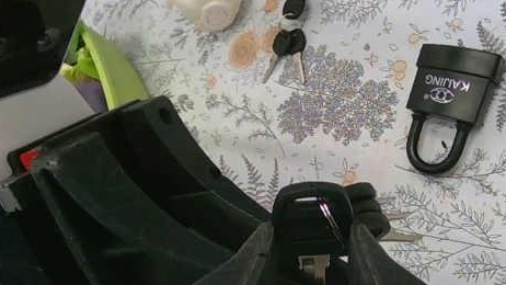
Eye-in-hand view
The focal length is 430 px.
[request] If the wrist turned the camera toward the black KAIJING padlock at (x=457, y=78), would it be turning left or right?
[reply] right
[request] Suppose I mirror this picture across its vertical axis. Would the black KAIJING padlock at (x=457, y=78) then appear on the left or right?
[reply] left
